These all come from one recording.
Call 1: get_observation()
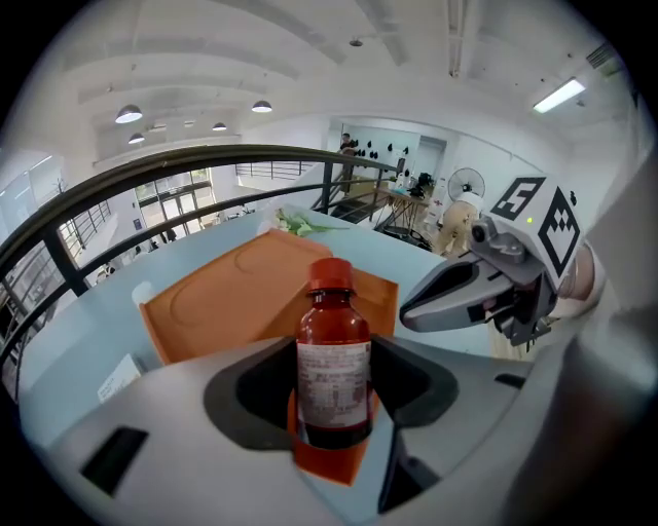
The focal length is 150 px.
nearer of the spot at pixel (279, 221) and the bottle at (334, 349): The bottle at (334, 349)
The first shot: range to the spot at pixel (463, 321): 0.102 m
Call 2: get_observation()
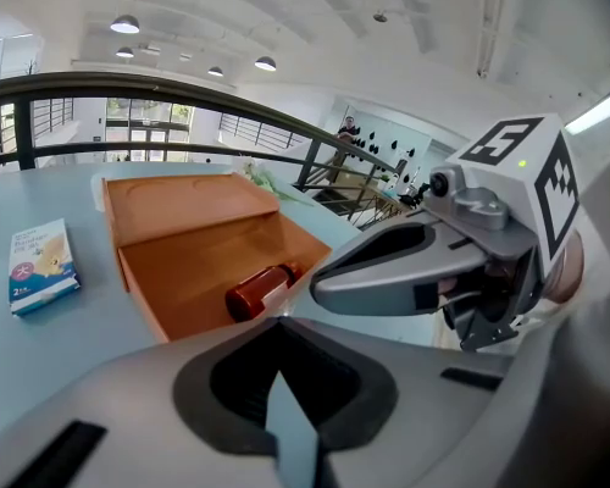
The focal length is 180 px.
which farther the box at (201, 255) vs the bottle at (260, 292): The box
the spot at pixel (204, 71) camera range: 3.417 m
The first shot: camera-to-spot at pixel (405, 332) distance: 0.221 m
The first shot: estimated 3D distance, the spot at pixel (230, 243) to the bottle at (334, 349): 0.423 m
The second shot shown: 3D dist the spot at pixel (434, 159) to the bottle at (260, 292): 6.036 m
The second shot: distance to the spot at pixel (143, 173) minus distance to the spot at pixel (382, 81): -2.613 m
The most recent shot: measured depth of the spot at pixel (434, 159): 4.371 m
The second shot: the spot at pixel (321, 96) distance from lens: 3.812 m
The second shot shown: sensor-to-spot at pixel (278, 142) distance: 4.856 m
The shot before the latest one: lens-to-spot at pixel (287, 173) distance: 4.626 m
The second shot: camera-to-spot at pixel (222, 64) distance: 3.507 m
